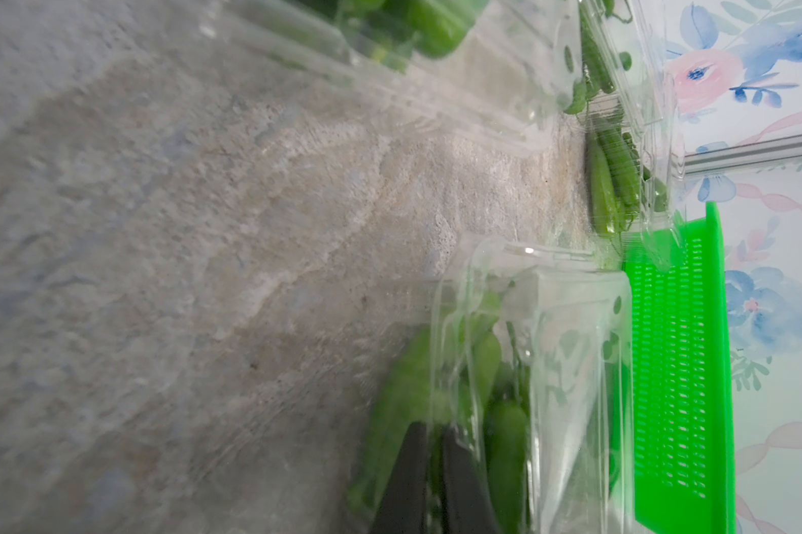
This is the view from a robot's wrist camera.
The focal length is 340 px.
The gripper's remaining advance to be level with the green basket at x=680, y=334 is 21.6 centimetres.
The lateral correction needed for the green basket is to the right.
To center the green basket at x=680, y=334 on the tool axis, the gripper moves 26.0 centimetres to the right and 15.5 centimetres down.
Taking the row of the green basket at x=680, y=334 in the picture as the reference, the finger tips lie below it.
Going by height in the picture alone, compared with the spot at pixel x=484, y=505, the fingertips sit higher.
